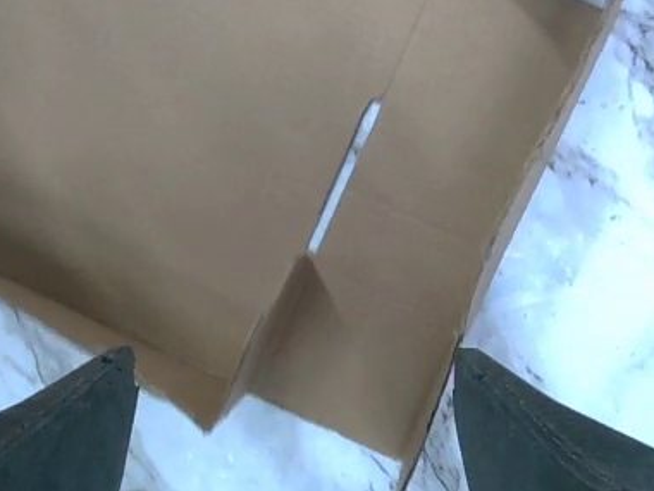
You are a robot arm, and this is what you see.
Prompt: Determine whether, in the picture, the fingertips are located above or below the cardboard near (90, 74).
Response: Below

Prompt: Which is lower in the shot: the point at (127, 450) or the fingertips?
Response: The point at (127, 450)

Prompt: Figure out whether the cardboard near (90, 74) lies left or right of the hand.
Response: Left

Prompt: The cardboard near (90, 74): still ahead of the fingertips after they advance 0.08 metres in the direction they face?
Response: Yes

